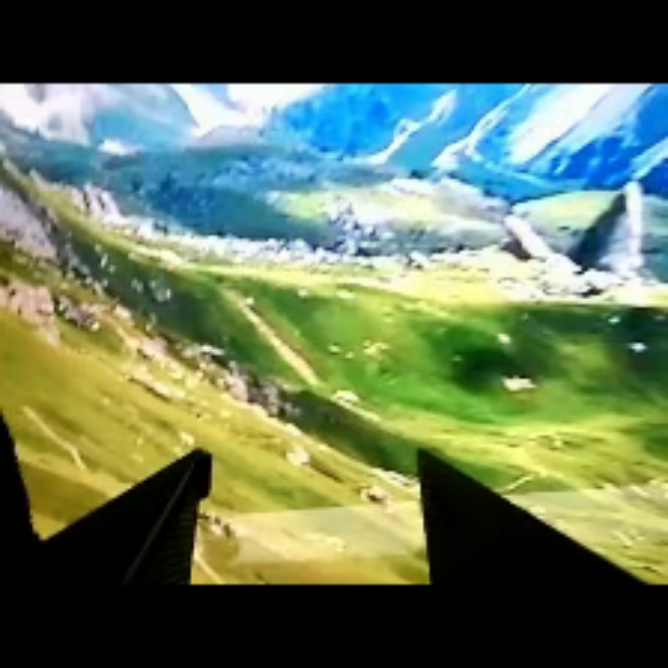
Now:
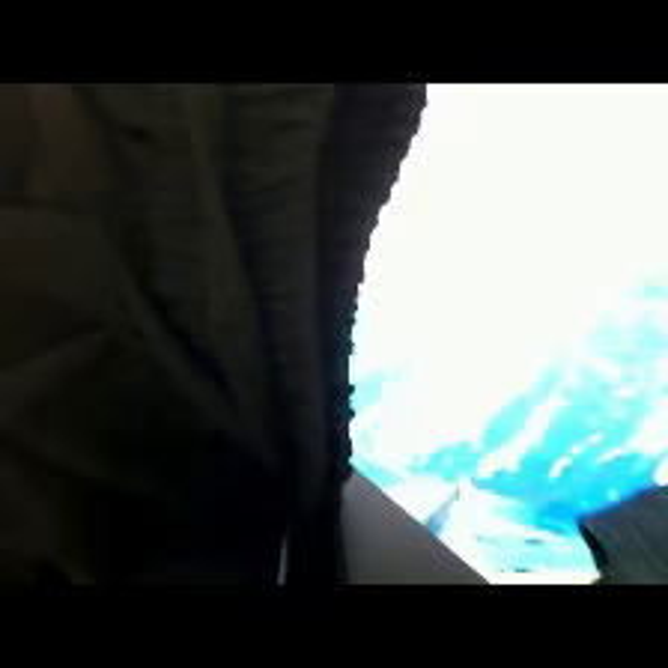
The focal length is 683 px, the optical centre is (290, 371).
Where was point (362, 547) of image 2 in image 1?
on the gripper
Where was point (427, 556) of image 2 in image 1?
on the gripper
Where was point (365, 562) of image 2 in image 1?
on the gripper
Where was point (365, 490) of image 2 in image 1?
on the gripper
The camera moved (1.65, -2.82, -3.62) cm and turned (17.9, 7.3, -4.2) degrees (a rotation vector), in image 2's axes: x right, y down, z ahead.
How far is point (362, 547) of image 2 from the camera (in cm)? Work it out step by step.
Match in image 1: it moves with the camera, so can't triangulate
Depth by eye ~ 11.7 cm
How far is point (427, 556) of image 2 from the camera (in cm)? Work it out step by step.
Match in image 1: it moves with the camera, so can't triangulate
Depth by eye ~ 11.2 cm
